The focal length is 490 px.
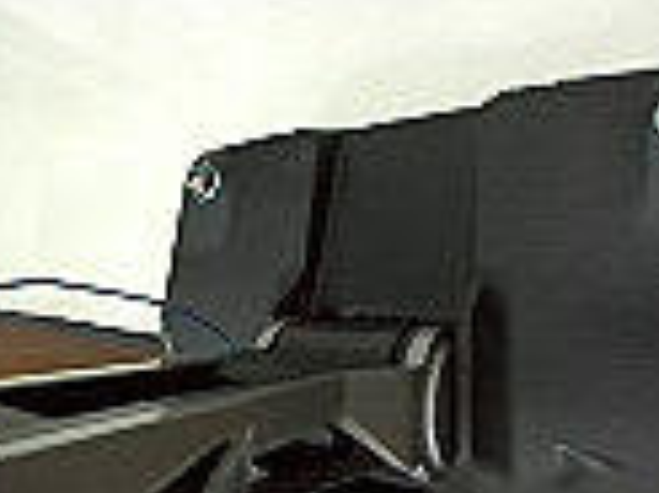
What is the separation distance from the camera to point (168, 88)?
113.8 cm

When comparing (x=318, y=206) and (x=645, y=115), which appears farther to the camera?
(x=318, y=206)

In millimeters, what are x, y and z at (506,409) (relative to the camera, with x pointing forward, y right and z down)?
(403, 147, 136)

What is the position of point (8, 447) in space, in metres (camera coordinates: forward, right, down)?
(0.160, -0.106, 0.067)

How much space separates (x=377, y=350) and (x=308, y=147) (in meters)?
0.297

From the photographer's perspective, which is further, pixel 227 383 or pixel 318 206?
pixel 318 206

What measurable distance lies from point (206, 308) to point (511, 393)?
37.8cm

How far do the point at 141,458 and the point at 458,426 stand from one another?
272 millimetres

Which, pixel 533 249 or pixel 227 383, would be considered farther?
pixel 533 249

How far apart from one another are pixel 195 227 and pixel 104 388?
401 millimetres

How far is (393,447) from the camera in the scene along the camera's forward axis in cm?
33.9

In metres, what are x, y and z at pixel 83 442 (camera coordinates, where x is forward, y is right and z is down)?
(0.175, -0.089, 0.071)

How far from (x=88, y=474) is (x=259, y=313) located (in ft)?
1.281

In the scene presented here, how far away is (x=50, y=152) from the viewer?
1370 millimetres

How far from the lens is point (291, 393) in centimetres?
26.9

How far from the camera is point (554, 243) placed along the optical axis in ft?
1.369

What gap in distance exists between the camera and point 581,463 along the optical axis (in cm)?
11.4

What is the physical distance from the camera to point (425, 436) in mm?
359

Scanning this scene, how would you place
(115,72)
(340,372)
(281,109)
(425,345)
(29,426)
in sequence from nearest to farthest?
(29,426) → (340,372) → (425,345) → (281,109) → (115,72)

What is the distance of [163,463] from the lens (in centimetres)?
19.7

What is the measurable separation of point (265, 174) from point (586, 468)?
543 mm

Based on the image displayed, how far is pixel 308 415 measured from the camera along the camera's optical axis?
0.277 metres

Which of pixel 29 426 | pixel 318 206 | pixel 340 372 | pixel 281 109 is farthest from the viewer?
pixel 281 109
